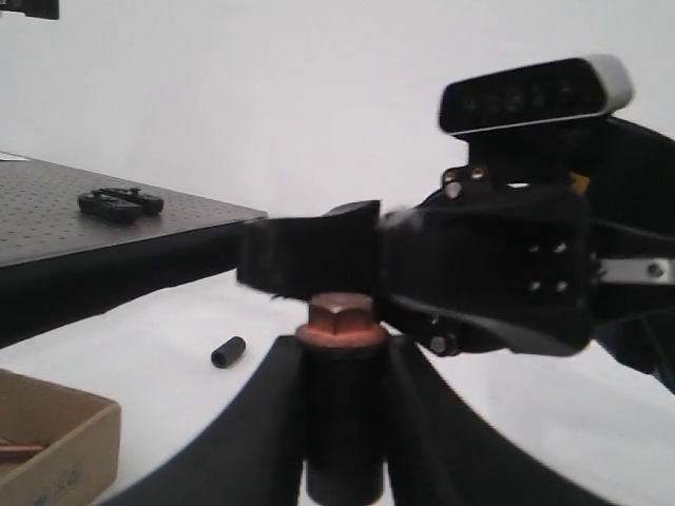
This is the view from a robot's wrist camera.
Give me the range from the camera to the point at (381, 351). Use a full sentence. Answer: The point at (381, 351) lies at roughly 10.5 centimeters from the camera.
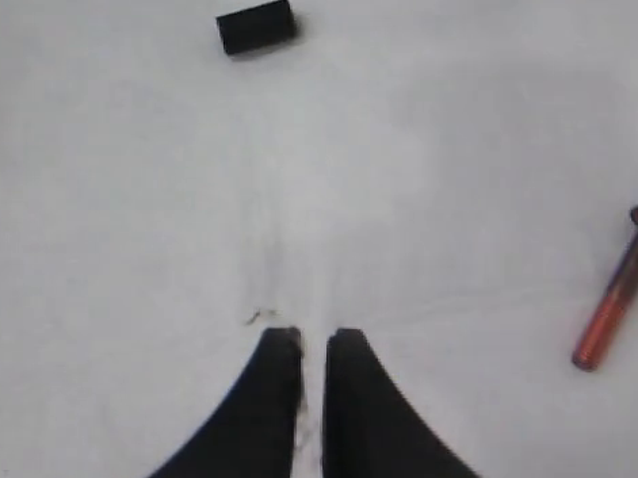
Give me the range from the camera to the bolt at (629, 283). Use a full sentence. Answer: The bolt at (629, 283) lies at roughly 25.6 centimeters from the camera.
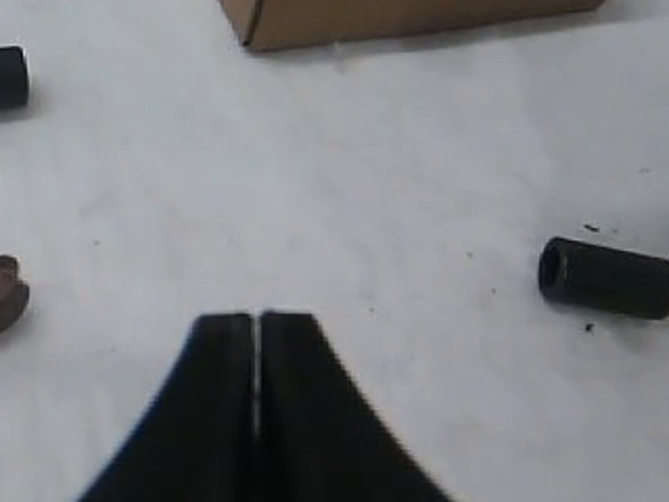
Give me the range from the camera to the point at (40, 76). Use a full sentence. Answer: The point at (40, 76) lies at roughly 29.3 centimeters from the camera.
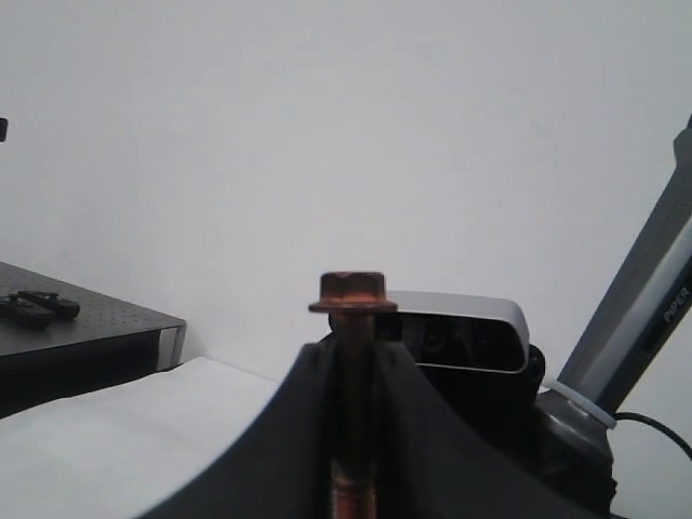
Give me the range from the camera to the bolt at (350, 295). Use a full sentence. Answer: The bolt at (350, 295) lies at roughly 11.8 centimeters from the camera.
